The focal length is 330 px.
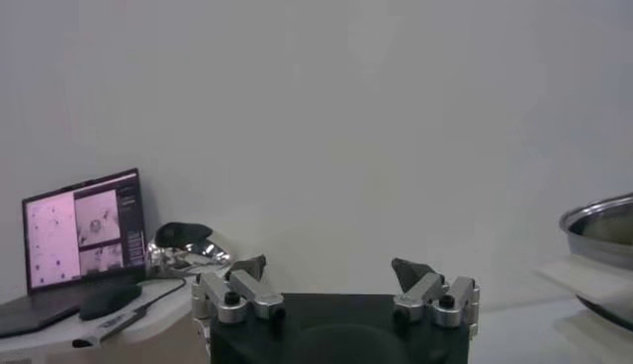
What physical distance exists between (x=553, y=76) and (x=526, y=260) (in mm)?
354

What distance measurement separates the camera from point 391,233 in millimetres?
680

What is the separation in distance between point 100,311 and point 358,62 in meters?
0.64

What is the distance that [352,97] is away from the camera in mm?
686

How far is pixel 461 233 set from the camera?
2.139ft

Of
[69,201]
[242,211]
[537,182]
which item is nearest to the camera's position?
[537,182]

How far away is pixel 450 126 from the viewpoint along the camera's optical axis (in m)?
0.65

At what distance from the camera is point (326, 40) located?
69.1cm

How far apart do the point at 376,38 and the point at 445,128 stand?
0.23 metres

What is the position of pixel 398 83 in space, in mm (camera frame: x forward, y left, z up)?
(666, -164, 205)

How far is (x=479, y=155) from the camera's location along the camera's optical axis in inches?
25.21

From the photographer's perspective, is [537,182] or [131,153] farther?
[131,153]

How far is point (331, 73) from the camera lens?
2.273 feet

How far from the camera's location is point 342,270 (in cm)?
70.3

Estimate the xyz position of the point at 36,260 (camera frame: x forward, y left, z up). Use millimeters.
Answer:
(813, 712, -194)

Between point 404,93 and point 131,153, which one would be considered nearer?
point 404,93

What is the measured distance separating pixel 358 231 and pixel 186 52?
1.875 feet

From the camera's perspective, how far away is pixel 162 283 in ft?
2.07

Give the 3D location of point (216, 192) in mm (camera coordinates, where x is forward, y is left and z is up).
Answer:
(756, 237, -21)

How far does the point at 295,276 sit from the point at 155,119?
501 millimetres

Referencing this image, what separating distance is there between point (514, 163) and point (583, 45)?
24.5cm

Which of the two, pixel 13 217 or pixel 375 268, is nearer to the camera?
pixel 375 268

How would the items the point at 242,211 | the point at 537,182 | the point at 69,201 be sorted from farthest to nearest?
1. the point at 69,201
2. the point at 242,211
3. the point at 537,182
